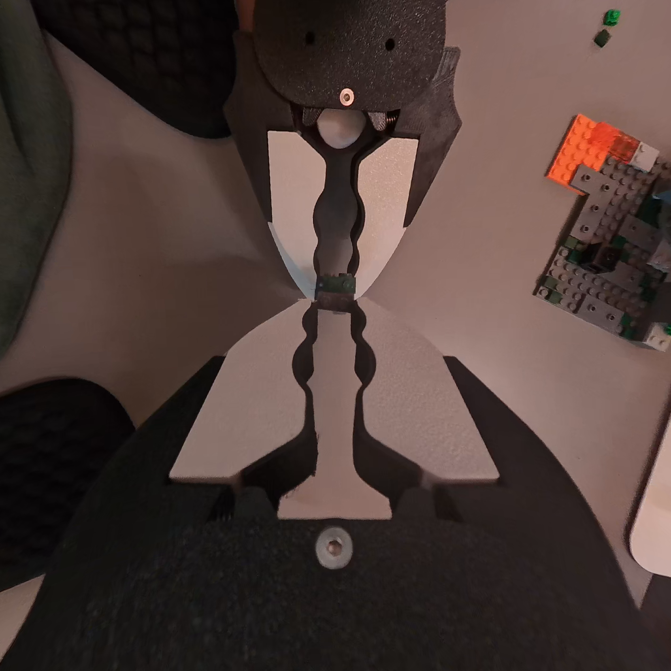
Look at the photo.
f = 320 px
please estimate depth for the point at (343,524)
53 mm
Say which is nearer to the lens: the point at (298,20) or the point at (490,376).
The point at (298,20)
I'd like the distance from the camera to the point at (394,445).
70 mm
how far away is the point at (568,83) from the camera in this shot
223 mm
